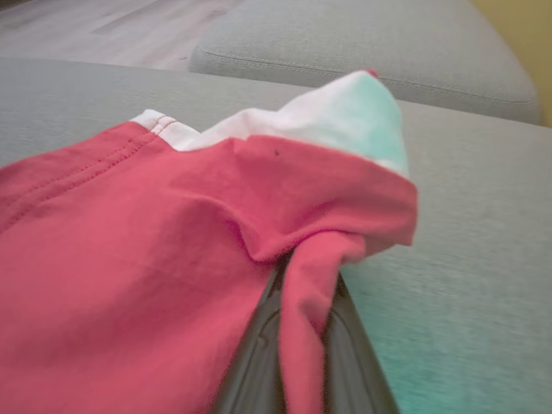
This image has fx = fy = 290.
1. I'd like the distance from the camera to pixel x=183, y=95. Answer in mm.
Looks like 254 millimeters.
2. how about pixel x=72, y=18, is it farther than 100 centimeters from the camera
Yes
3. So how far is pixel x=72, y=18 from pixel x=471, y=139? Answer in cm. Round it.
Just about 212 centimeters.
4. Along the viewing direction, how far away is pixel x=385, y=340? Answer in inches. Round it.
Depth: 4 inches.
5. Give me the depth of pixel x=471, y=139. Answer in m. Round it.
Looks like 0.23 meters.
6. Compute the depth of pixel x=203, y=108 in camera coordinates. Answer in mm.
Around 238 millimeters.
